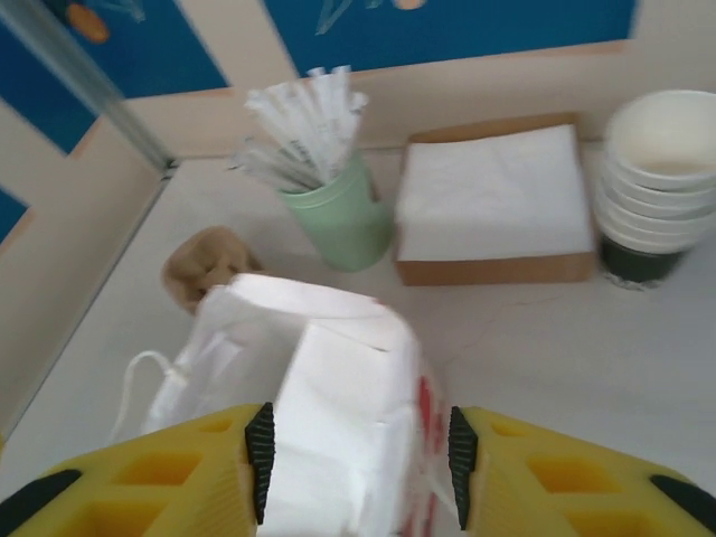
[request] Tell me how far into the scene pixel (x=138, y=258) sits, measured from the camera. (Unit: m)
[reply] 0.74 meters
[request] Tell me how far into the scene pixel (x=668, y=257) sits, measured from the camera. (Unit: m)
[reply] 0.38 meters
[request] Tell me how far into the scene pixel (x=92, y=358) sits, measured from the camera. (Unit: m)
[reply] 0.65 meters
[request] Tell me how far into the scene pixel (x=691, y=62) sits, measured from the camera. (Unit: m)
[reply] 0.47 meters
